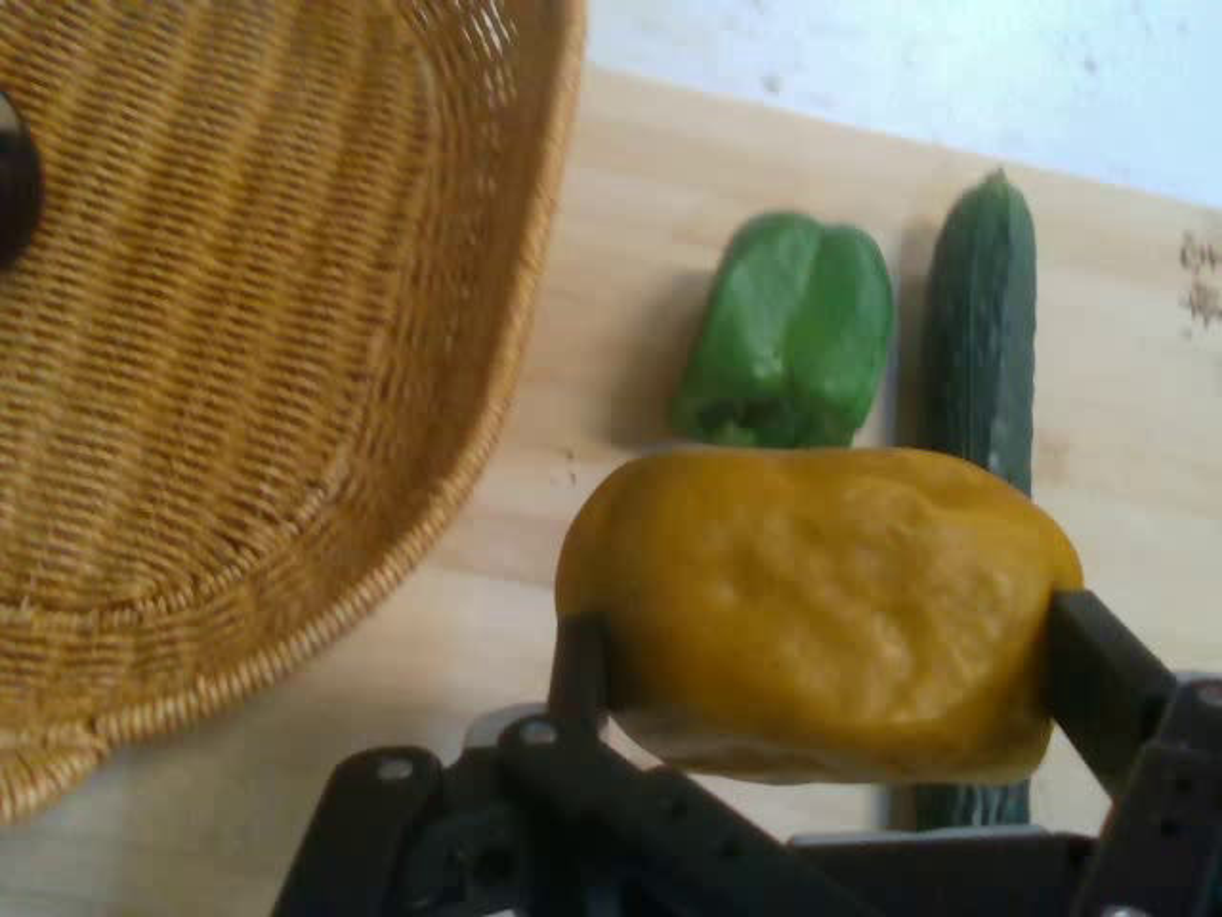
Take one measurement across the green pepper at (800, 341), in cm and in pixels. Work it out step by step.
Actual span ~ 6.0 cm
Endpoints: (706, 309), (881, 370)
Apparent span = sqrt((881 - 706)**2 + (370 - 309)**2) = 185 px
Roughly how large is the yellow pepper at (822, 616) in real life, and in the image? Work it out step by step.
Actual span ~ 6.4 cm
Endpoints: (602, 616), (1045, 616)
Apparent span = 1045 - 602 = 443 px
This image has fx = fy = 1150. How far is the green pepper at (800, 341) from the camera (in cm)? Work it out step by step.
Depth = focal length * actual span / apparent span = 1150 * 6.0 / 185 = 37.3 cm
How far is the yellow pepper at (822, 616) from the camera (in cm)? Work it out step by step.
Depth = focal length * actual span / apparent span = 1150 * 6.4 / 443 = 16.6 cm
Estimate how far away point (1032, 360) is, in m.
0.407
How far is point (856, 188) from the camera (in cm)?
46.6
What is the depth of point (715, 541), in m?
0.170
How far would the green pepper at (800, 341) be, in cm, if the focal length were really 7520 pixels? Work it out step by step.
Depth = focal length * actual span / apparent span = 7520 * 6.0 / 185 = 243.9 cm
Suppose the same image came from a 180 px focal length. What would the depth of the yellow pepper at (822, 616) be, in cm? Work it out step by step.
Depth = focal length * actual span / apparent span = 180 * 6.4 / 443 = 2.6 cm
